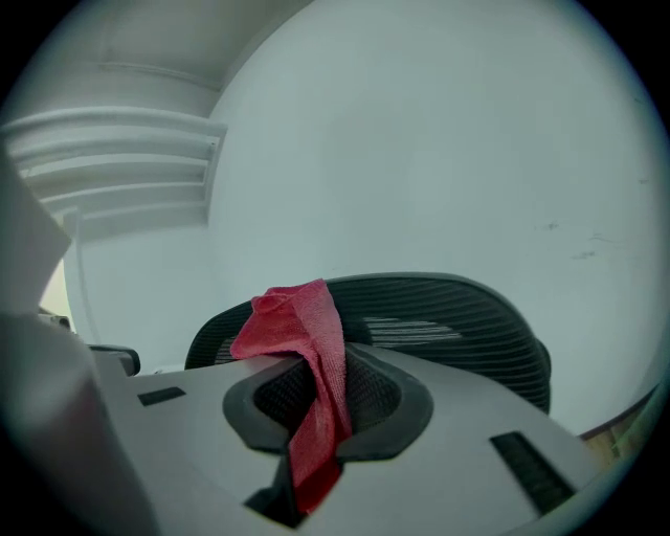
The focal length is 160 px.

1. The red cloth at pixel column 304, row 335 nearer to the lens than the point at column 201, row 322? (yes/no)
yes
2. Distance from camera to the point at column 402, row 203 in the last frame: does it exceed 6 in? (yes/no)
yes
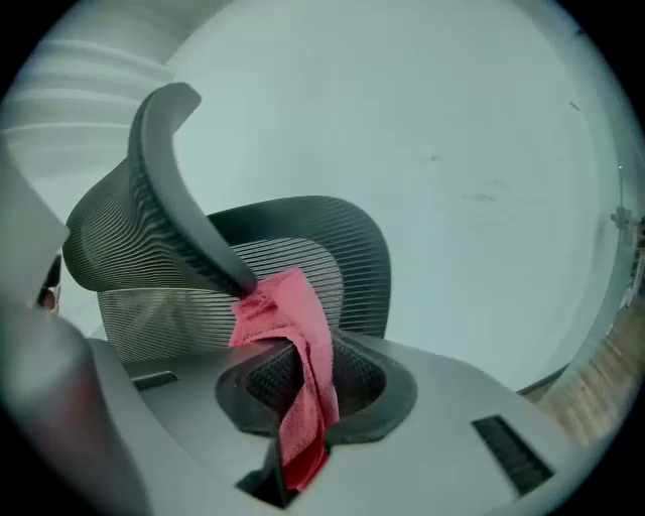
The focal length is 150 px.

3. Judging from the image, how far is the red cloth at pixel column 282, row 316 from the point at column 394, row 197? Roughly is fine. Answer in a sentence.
distance from the red cloth at pixel column 282, row 316 to the point at column 394, row 197 is roughly 12 in
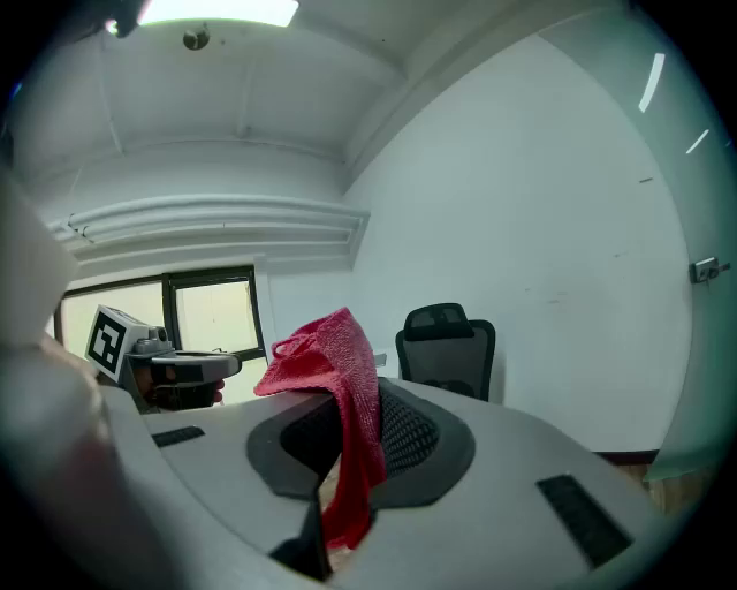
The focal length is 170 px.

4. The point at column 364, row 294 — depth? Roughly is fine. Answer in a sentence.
The point at column 364, row 294 has a depth from the camera of 72 in.
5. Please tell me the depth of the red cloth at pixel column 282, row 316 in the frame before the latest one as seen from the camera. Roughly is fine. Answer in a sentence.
The red cloth at pixel column 282, row 316 in the frame before the latest one sits 4 in from the camera.
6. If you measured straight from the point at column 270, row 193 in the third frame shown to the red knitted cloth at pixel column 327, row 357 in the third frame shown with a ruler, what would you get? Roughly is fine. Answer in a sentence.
The distance from the point at column 270, row 193 in the third frame shown to the red knitted cloth at pixel column 327, row 357 in the third frame shown is 80 in.
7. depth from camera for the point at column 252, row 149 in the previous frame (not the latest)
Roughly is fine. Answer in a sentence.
The point at column 252, row 149 in the previous frame (not the latest) appears at a camera distance of 12 in.
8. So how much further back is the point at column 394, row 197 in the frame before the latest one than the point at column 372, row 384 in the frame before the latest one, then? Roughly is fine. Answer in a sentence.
Relative to the camera, the point at column 394, row 197 in the frame before the latest one is deeper than the point at column 372, row 384 in the frame before the latest one by 9 in.
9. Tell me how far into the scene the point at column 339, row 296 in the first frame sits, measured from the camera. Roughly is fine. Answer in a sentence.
The image puts the point at column 339, row 296 in the first frame at a depth of 5 in.
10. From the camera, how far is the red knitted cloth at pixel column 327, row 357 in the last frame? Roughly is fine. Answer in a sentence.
The red knitted cloth at pixel column 327, row 357 in the last frame lies at roughly 3 in from the camera.
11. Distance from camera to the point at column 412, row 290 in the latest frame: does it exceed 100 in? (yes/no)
no
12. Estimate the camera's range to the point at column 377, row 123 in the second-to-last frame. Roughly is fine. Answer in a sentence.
Relative to the camera, the point at column 377, row 123 in the second-to-last frame sits at a depth of 10 in.
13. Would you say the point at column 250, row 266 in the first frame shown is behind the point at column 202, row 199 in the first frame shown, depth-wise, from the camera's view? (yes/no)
no
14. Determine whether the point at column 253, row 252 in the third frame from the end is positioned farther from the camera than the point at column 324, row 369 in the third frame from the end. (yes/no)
yes
